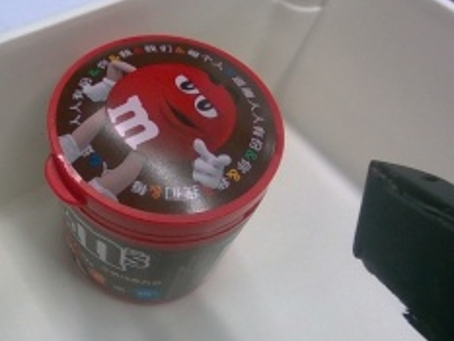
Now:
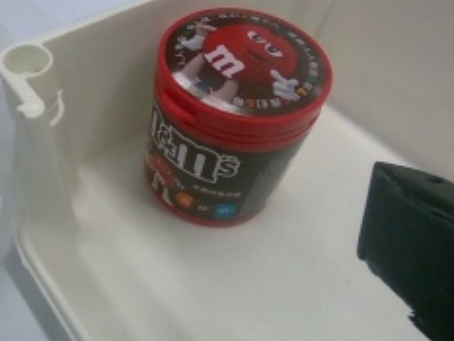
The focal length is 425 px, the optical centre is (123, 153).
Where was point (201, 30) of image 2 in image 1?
[114, 70]
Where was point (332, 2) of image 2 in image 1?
[316, 20]
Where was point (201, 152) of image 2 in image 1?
[100, 240]
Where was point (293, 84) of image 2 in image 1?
[223, 163]
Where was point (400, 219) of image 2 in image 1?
on the gripper
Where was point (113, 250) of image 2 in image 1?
[9, 330]
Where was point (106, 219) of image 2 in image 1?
[6, 286]
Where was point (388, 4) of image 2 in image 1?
[384, 30]
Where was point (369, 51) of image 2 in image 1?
[356, 84]
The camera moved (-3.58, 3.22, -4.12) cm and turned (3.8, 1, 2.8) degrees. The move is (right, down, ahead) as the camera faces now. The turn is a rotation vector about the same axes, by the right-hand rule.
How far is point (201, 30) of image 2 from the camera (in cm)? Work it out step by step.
Match in image 1: (114, 70)
Lens distortion: small
Corrected for the turn = (114, 70) rotated by (-3.8, -1, -2.8) degrees = (103, 100)
Shift in x = 103 - 201 = -98 px
Pixels from centre = 103 - 123 = -20 px
Depth = (focal length * move right - pixels from centre * move ahead) / shift = (425 * (-3.58) - (-20) * (-4.12)) / (-98) = (-1521.5 - 82.4) / (-98) = -1603.9 / (-98) = 16.4 cm
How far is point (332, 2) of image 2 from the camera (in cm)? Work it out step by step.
Match in image 1: (316, 20)
Lens distortion: small
Corrected for the turn = (316, 20) rotated by (-3.8, -1, -2.8) degrees = (298, 42)
Shift in y = 42 - 2 = 40 px
Pixels from centre = 42 - 153 = -111 px
Depth = (focal length * move down - pixels from centre * move ahead) / shift = (425 * 3.22 - (-111) * (-4.12)) / 40 = (1368.5 - 457.32) / 40 = 911.18 / 40 = 22.8 cm
